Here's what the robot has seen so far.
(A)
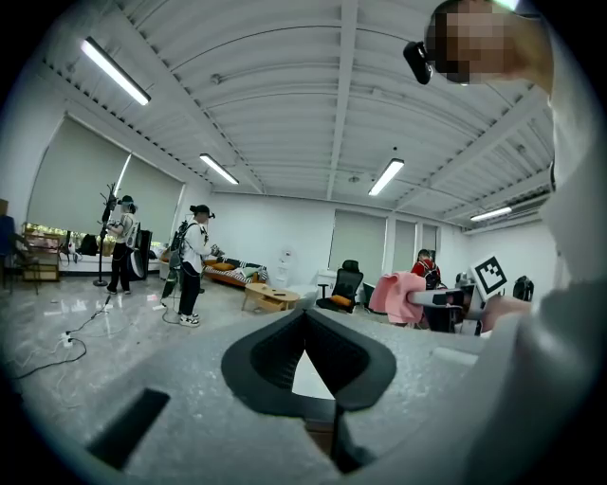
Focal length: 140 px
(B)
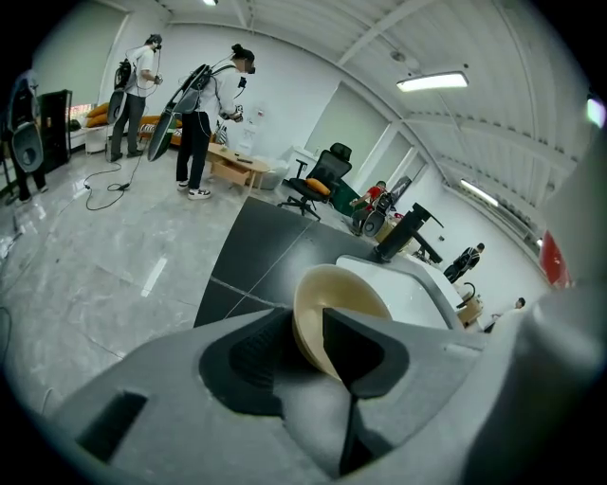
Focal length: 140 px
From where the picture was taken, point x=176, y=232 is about 0.9 metres away.
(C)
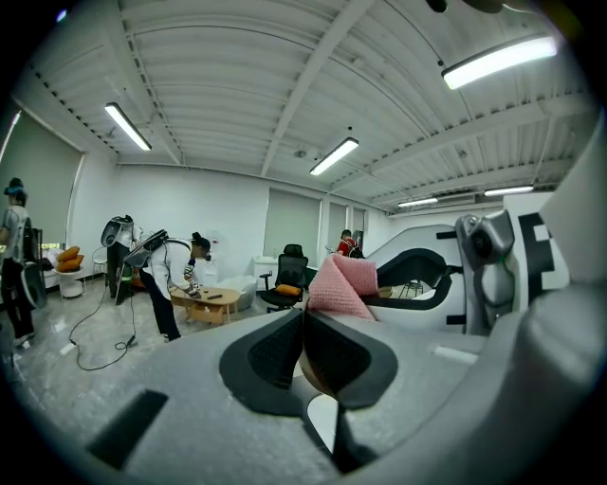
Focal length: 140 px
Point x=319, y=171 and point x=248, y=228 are 1.9 metres apart.
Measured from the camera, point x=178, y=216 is 2.4 metres away.
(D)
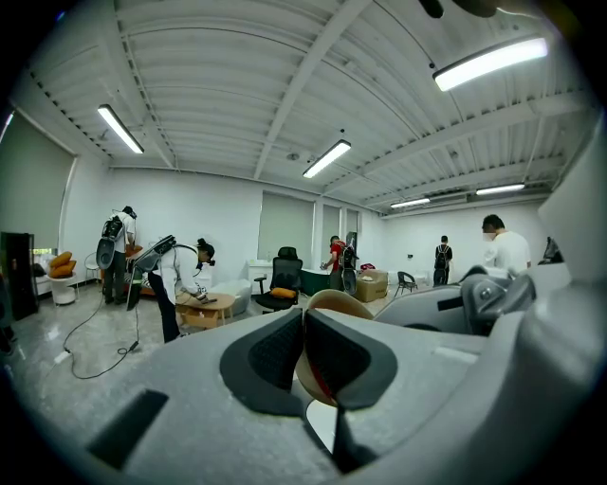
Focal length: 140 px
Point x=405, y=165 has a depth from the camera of 2.3 metres.
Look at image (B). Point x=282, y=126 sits 2.4 metres from the camera.
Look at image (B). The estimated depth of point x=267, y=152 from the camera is 2.6 metres.
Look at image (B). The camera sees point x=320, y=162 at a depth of 2.0 metres.
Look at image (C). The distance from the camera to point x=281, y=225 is 3.5 metres.
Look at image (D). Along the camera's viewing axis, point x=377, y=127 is 1.5 metres out.
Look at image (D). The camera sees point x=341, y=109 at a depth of 1.4 metres.
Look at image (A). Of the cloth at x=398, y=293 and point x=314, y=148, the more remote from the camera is point x=314, y=148.
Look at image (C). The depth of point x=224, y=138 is 2.0 metres.
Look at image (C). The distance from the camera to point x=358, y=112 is 1.4 metres.
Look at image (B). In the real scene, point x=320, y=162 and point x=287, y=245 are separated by 2.1 metres, point to point.
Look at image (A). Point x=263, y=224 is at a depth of 3.9 metres.
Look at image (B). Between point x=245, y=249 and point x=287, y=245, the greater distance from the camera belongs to point x=287, y=245.
